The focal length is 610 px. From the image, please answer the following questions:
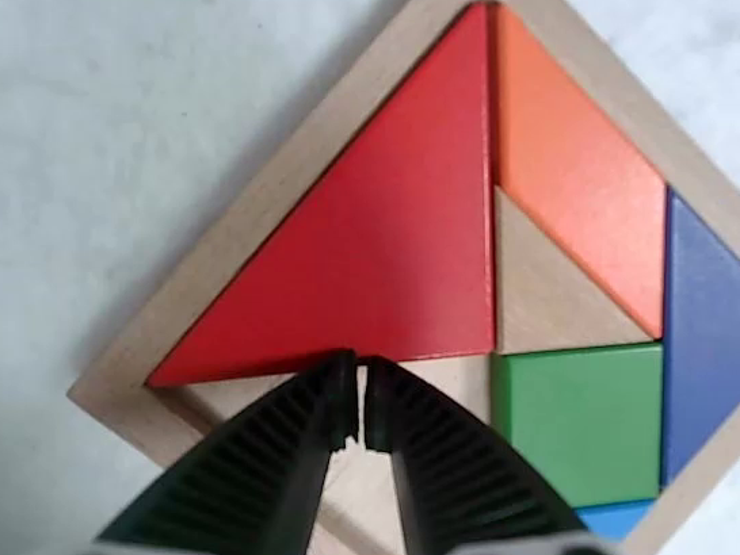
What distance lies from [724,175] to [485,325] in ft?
0.20

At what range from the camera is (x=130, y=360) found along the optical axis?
0.384 feet

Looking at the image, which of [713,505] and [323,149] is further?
[713,505]

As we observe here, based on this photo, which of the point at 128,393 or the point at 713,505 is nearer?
the point at 128,393

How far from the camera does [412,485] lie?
0.09 meters

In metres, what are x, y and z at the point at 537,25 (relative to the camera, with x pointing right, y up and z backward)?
(0.032, 0.049, -0.120)

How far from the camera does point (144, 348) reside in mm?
117

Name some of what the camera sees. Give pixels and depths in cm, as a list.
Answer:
- tray [222, 256]: 11.8 cm

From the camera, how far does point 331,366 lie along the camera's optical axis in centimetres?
11.6

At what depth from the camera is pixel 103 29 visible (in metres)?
0.12

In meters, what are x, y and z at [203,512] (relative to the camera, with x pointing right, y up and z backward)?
(-0.023, -0.032, -0.084)

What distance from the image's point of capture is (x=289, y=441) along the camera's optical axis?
0.331 feet

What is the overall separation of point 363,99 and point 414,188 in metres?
0.02

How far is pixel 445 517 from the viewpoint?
8.4 centimetres

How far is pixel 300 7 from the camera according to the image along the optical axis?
0.395 feet

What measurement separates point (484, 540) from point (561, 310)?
0.196ft
